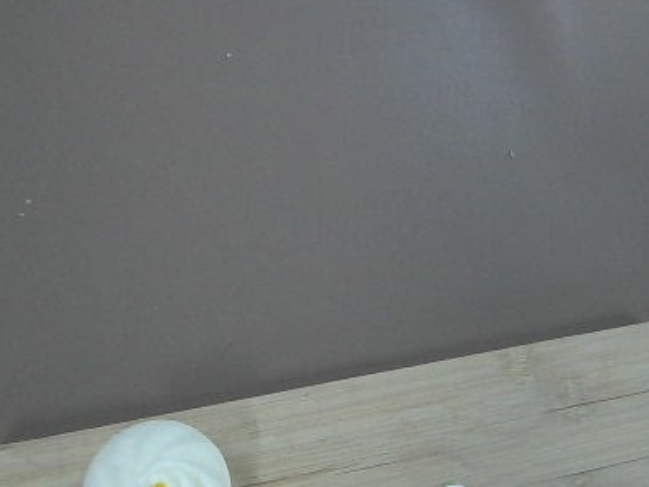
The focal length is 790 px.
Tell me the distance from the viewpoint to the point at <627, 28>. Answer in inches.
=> 18.5in
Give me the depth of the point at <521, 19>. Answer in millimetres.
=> 460mm
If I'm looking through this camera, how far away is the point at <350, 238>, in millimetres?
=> 402mm
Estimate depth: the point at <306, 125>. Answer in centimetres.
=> 41.8cm
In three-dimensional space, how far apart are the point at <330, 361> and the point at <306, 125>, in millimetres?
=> 125mm
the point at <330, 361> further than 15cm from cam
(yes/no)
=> Yes
